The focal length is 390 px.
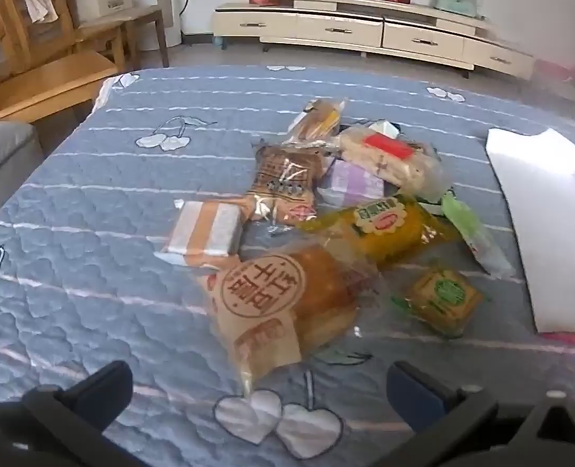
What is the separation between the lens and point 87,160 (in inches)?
15.29

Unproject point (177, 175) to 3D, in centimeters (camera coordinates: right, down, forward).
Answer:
(-10.3, -5.6, 36.0)

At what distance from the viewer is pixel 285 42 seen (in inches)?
98.85

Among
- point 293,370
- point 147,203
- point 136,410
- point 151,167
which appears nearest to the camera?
point 136,410

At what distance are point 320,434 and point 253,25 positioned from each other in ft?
9.038

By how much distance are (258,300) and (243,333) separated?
0.065ft

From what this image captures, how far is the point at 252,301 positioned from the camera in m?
0.198

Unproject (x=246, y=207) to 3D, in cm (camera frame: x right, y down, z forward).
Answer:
(-3.0, -1.9, 29.1)

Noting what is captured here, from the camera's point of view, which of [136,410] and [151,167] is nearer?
[136,410]

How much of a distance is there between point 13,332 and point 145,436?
0.414 feet

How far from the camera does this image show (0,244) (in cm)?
28.1

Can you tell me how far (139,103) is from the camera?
0.512 metres

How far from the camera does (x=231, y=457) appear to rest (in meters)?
0.168

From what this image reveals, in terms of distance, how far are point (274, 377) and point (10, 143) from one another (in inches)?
27.96

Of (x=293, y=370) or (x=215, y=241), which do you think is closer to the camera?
(x=293, y=370)

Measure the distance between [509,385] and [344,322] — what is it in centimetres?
11.4

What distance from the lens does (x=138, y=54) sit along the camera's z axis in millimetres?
1971

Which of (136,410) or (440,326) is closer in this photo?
(136,410)

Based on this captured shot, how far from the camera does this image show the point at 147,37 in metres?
2.304

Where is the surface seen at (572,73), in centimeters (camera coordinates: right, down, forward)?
(211.0, -124.3, 217.3)

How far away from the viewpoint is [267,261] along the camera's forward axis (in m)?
0.218

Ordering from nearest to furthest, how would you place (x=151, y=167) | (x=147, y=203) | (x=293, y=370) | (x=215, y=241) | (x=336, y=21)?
(x=293, y=370), (x=215, y=241), (x=147, y=203), (x=151, y=167), (x=336, y=21)

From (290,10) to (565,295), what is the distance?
8.602 feet
